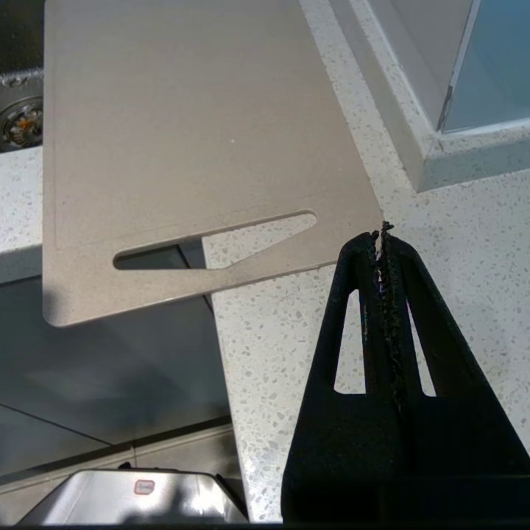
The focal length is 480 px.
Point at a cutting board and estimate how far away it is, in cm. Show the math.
Pixel: (198, 148)
Edges: (43, 163), (361, 163)
Apparent span = 361 − 43 = 318 px
True span ≈ 26.2 cm
Depth = focal length × true span / apparent span = 480 × 26.2 / 318 = 39.5 cm
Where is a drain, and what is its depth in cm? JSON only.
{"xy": [18, 122], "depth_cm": 72.6}
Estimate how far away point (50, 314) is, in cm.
32.8
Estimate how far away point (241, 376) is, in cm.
31.0
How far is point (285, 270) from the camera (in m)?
0.34
